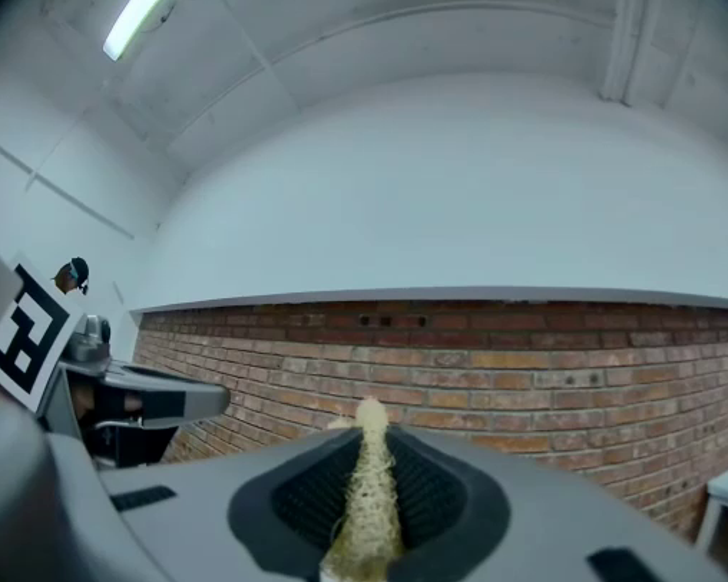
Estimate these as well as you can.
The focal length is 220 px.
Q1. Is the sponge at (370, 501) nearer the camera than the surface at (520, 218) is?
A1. Yes.

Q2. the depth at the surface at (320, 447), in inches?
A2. ~3.0 in.

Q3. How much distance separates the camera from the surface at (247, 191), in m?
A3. ~1.151 m.

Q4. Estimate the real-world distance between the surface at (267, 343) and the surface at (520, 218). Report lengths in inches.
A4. ~39.4 in.

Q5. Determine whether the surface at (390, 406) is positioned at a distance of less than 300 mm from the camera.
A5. No.

